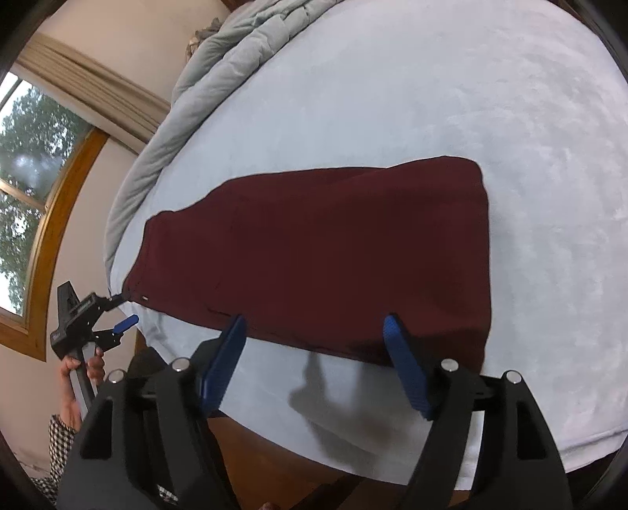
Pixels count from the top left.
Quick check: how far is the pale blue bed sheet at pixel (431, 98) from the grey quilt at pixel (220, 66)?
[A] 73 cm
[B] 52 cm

[A] 73 cm

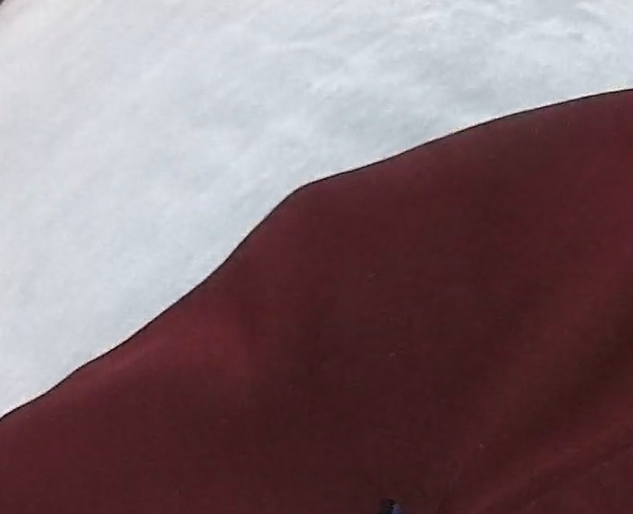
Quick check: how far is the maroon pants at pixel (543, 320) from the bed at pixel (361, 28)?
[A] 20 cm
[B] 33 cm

[A] 20 cm

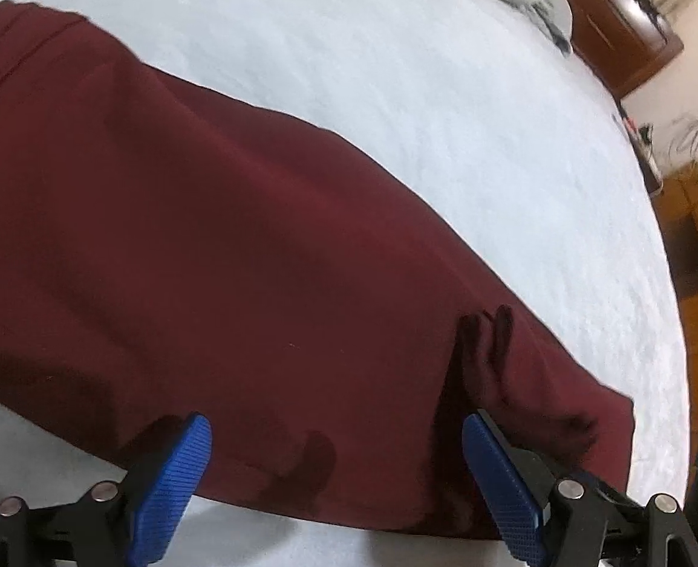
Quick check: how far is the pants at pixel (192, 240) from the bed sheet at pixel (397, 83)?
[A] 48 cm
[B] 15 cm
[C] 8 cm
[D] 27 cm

[D] 27 cm

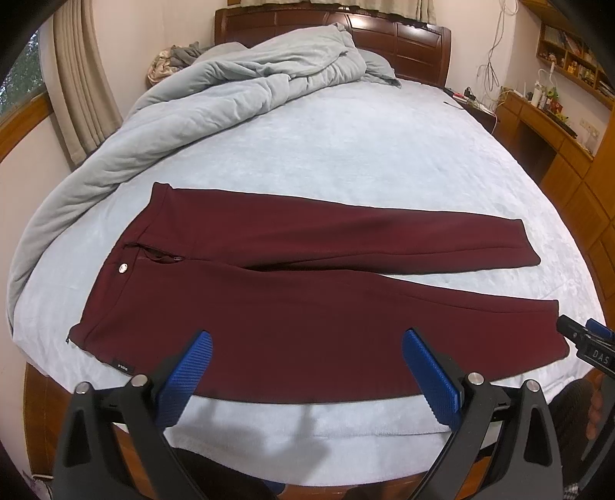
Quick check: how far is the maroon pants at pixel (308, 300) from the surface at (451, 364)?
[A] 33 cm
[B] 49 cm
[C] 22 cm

[C] 22 cm

